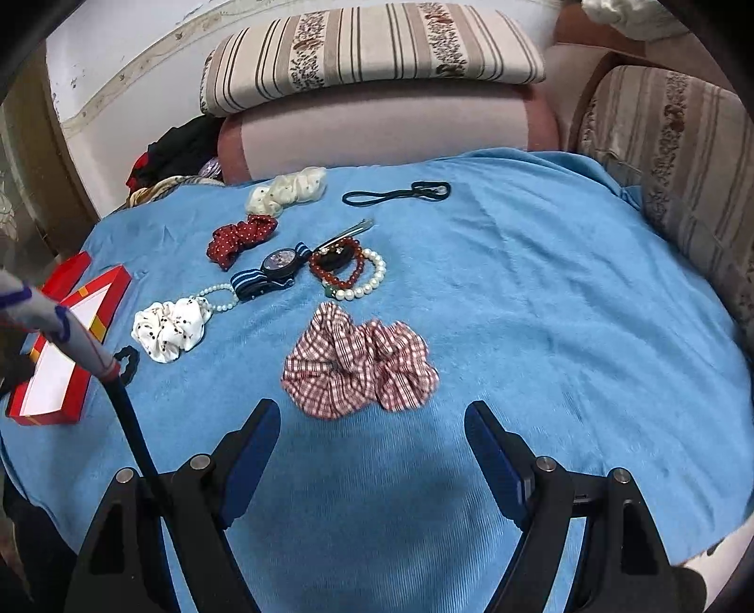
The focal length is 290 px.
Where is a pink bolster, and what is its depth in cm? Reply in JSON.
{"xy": [377, 132], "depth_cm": 49.0}
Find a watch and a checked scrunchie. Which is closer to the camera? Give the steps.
Watch: at (283, 262), depth ~ 27.6 cm
Checked scrunchie: at (361, 361), depth ~ 17.2 cm
Depths: 17.2 < 27.6
Closer to the camera: checked scrunchie
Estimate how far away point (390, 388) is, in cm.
18.2
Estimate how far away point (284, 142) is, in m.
0.50
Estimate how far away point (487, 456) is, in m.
0.09
